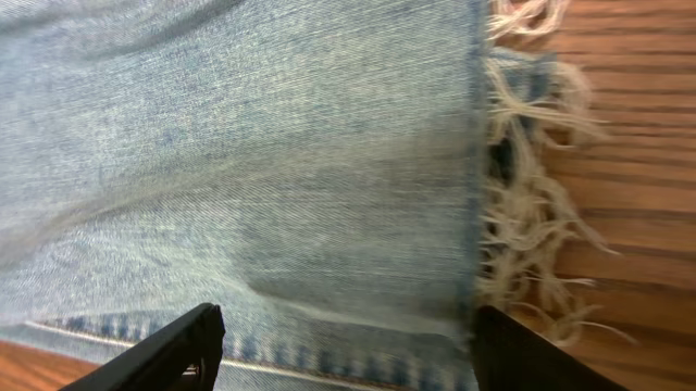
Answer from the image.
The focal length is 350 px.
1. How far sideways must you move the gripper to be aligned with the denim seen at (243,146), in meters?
The lateral move that lines the hand up with the denim seen at (243,146) is 0.04 m to the left.
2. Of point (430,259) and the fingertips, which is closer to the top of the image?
Point (430,259) is closer to the top edge than the fingertips.
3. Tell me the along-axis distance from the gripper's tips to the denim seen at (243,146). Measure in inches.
The denim seen at (243,146) lies ahead of the gripper tips, along the gripper axis, by 2 in.
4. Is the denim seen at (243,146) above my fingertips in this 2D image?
Yes.
